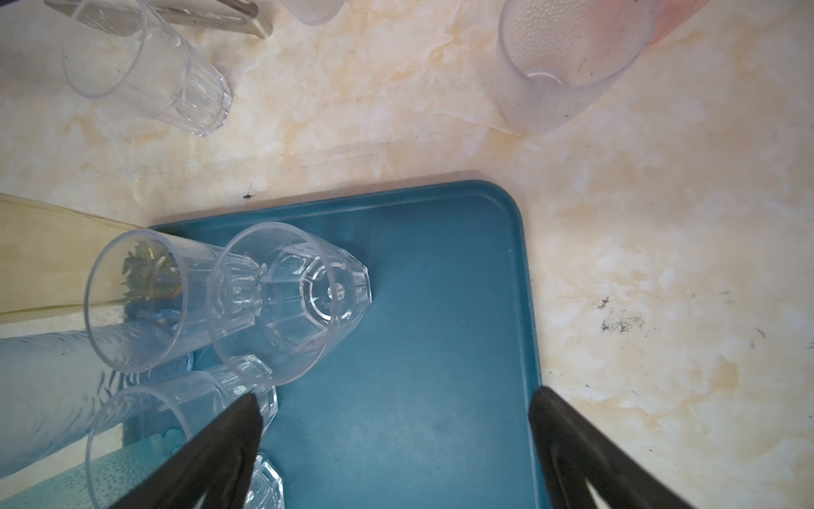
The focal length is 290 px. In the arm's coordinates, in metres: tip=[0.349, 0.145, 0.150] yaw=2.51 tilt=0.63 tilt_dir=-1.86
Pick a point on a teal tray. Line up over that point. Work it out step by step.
Teal tray: at (419, 309)
Spot straight below the gripper: (439, 337)
Gap right in the picture ≈ -0.016 m
Gap up in the picture ≈ 0.020 m
Picture right, in the arm's axes = (cos(yaw), sin(yaw)) = (cos(2.51), sin(2.51)) = (-0.807, 0.590)
Picture up, in the arm's axes = (-sin(yaw), cos(yaw)) = (-0.590, -0.807)
Move = gap right × picture right + gap up × picture up = -0.016 × (-0.807, 0.590) + 0.020 × (-0.590, -0.807) = (0.001, -0.026) m
Target = tip + move = (0.349, 0.145) + (0.001, -0.026) = (0.350, 0.119) m
Length of the move = √(0.001² + (-0.026)²) = 0.026 m
Already lined up (within 0.02 m)? 0.026 ≥ 0.02, so no
